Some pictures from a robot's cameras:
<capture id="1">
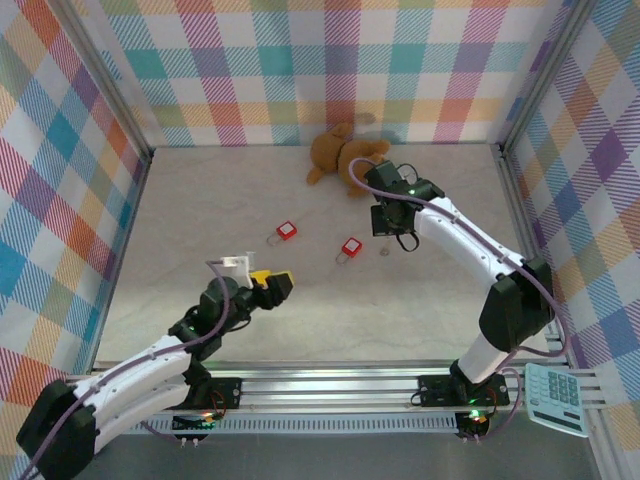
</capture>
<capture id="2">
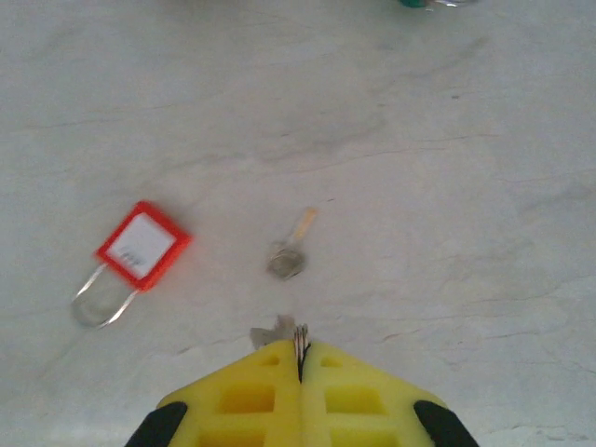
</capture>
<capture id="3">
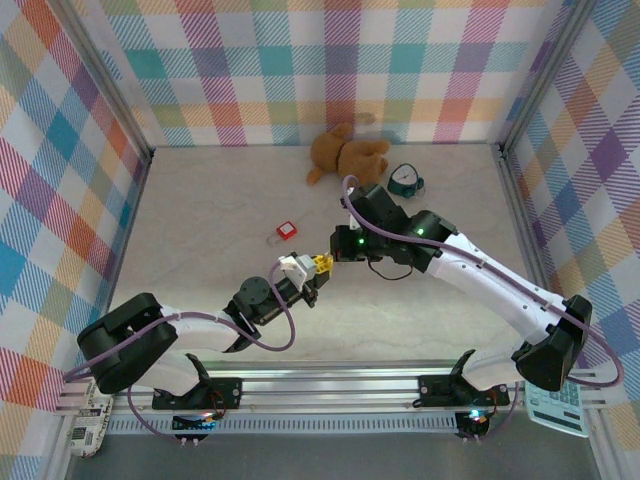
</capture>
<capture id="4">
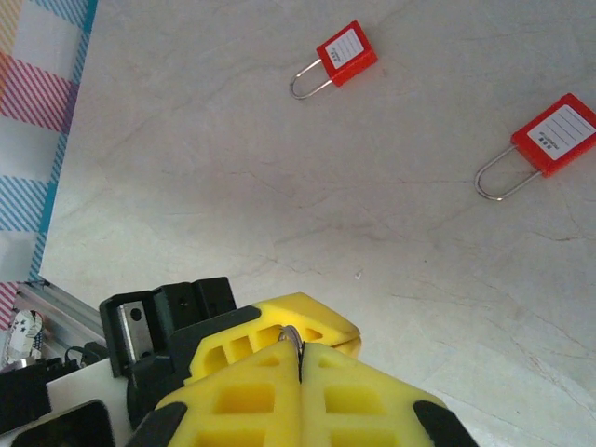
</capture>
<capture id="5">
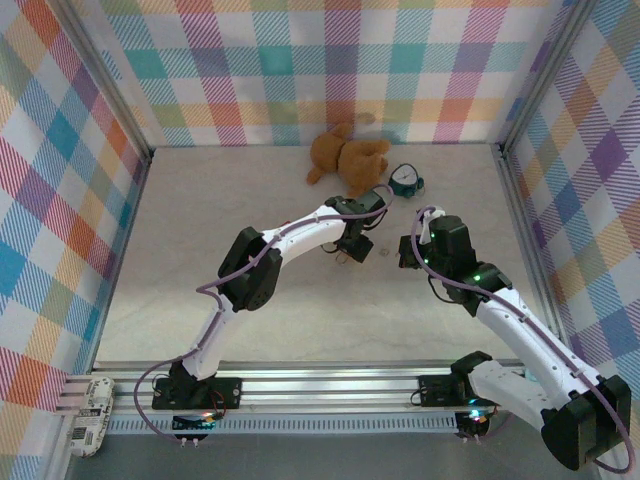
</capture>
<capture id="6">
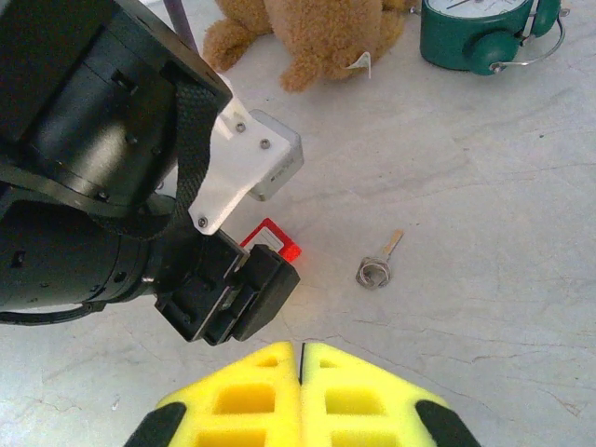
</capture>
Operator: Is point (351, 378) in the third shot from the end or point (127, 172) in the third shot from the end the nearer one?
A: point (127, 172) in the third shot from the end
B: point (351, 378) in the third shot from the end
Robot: B
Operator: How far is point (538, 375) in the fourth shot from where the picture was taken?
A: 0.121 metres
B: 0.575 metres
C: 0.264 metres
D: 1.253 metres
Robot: C
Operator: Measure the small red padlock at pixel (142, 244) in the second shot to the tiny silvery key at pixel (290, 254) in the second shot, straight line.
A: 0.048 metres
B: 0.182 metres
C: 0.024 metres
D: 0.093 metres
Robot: D
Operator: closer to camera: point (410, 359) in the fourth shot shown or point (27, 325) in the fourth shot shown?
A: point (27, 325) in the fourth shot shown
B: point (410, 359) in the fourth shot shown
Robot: B
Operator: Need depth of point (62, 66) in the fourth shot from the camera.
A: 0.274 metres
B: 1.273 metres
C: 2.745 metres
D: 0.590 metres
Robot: D
